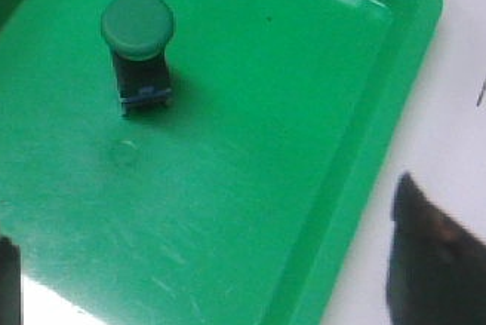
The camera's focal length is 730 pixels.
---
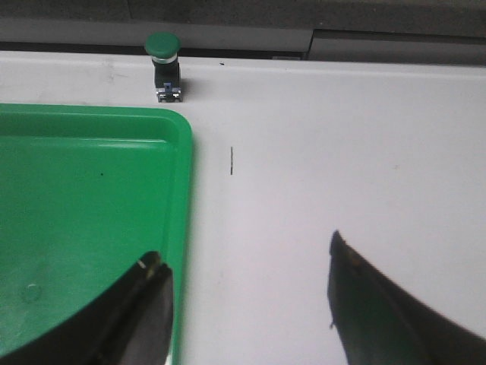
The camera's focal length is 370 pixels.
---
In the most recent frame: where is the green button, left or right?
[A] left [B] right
[A]
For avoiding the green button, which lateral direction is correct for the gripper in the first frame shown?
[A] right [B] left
[A]
